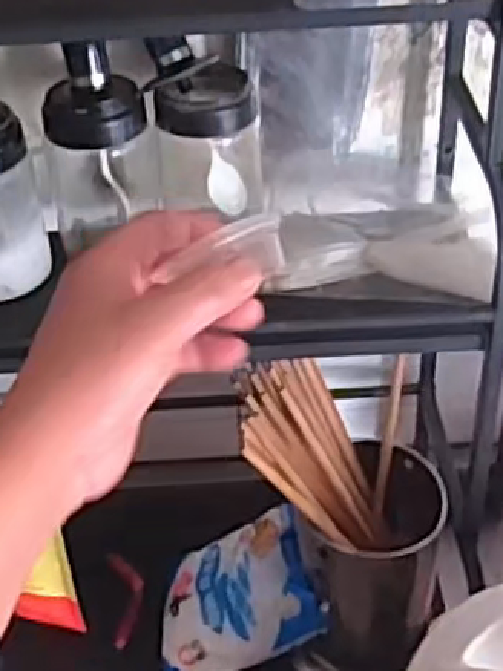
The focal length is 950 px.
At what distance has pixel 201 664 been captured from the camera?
71.1cm

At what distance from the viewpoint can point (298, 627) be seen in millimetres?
679

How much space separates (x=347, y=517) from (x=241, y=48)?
0.312 m

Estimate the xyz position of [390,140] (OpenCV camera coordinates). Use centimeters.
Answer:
(9.4, -13.3, 63.9)

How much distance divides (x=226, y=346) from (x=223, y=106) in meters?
0.157

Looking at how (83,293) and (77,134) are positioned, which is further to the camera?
(77,134)

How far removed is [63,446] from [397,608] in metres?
0.388

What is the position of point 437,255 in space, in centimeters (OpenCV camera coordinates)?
(11.0, -4.8, 56.5)

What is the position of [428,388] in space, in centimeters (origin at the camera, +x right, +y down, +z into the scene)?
(13.6, 3.9, 74.5)

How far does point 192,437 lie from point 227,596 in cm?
21.7

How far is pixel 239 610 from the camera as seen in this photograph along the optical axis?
697 millimetres

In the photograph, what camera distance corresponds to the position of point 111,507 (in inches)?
34.51

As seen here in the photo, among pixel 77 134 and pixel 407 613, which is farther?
pixel 407 613

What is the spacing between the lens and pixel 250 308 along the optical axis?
0.458m

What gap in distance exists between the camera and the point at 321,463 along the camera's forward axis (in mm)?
636

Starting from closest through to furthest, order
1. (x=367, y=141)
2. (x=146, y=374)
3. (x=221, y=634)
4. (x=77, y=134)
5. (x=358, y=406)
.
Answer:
(x=146, y=374) < (x=77, y=134) < (x=367, y=141) < (x=221, y=634) < (x=358, y=406)

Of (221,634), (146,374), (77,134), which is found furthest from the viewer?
(221,634)

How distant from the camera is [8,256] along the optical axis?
1.816 feet

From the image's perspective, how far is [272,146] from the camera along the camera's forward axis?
626mm

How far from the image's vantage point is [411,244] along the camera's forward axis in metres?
0.577

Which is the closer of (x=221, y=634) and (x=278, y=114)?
(x=278, y=114)

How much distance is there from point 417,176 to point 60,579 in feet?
1.277

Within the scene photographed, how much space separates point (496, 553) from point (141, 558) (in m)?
0.308
